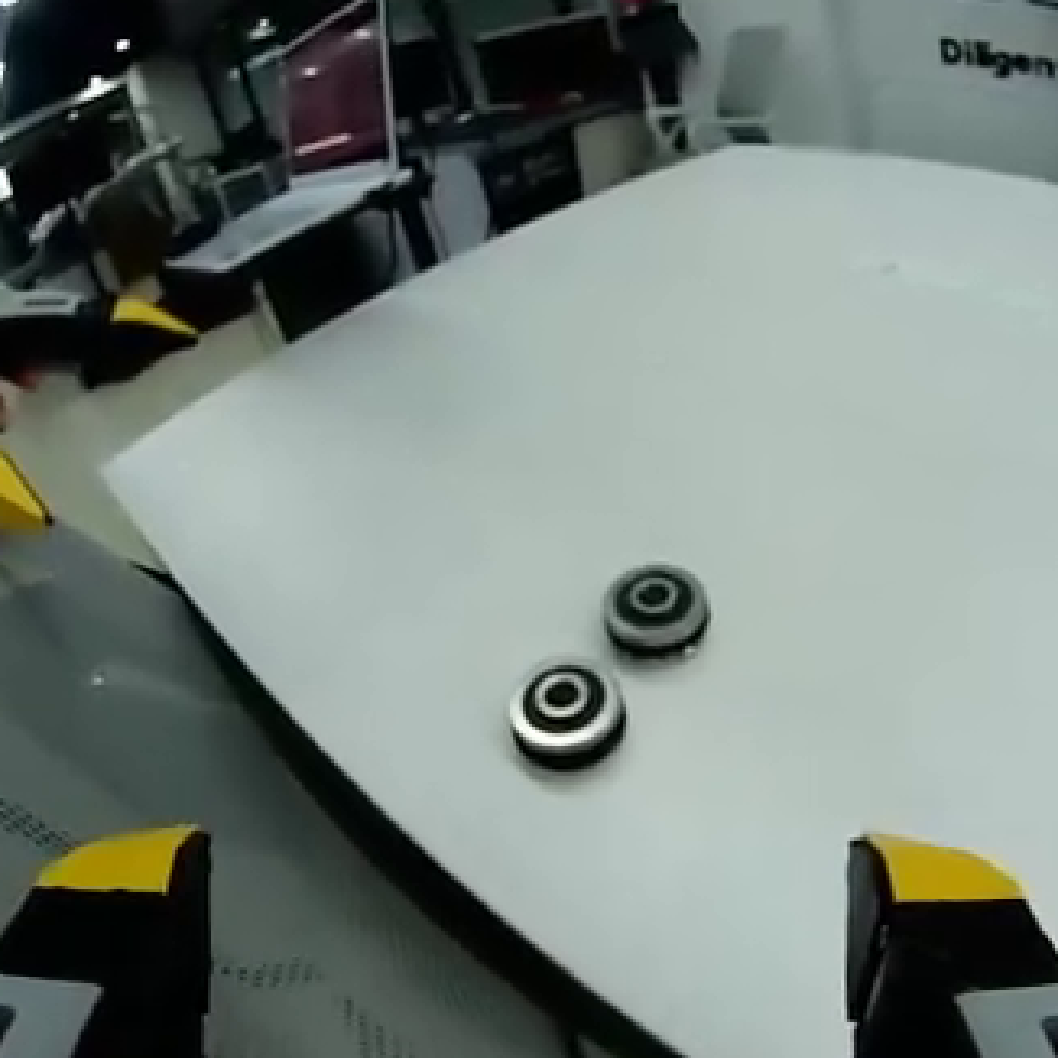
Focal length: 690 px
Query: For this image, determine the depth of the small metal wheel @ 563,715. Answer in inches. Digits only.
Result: 9.2
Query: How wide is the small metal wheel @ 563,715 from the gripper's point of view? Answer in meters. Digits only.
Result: 0.041
